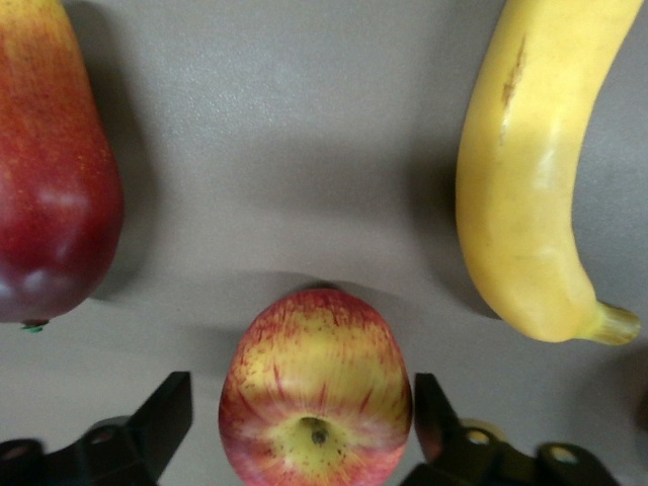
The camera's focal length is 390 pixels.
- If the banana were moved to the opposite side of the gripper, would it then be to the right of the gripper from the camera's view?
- no
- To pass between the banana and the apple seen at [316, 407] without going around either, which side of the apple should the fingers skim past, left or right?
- right
